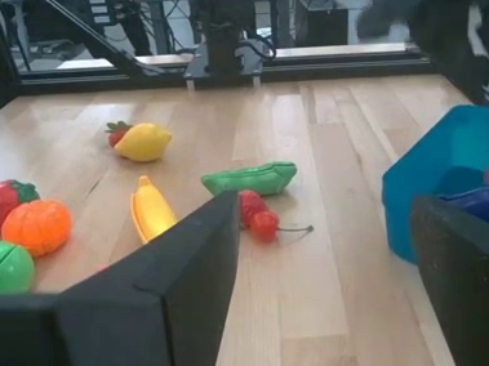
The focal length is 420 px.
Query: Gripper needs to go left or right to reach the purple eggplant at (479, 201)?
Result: right
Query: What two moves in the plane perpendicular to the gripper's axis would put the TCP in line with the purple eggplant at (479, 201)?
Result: right: 15.2 centimeters and down: 10.5 centimeters
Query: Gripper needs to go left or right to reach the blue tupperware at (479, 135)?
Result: right
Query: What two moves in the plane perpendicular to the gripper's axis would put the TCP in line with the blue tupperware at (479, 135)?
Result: right: 19.0 centimeters and down: 7.9 centimeters
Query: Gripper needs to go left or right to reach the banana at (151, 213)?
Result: left
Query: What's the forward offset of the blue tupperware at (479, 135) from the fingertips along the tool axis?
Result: 31.7 centimeters
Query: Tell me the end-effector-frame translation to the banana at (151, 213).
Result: left: 12.3 centimeters, down: 11.5 centimeters and forward: 21.7 centimeters
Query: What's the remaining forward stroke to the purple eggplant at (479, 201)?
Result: 22.0 centimeters
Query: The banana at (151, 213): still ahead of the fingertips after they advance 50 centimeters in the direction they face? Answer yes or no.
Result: no
